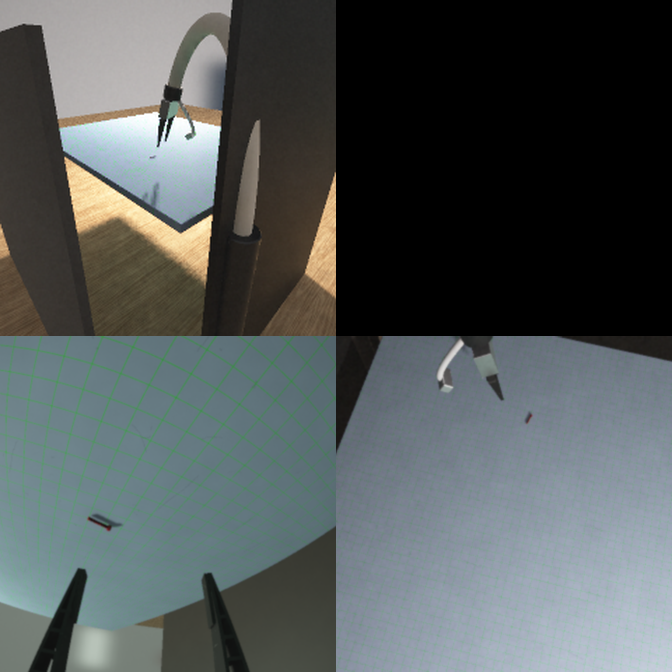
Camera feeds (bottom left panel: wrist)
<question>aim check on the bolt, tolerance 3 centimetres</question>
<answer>no</answer>
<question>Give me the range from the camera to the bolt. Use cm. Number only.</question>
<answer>20.9</answer>
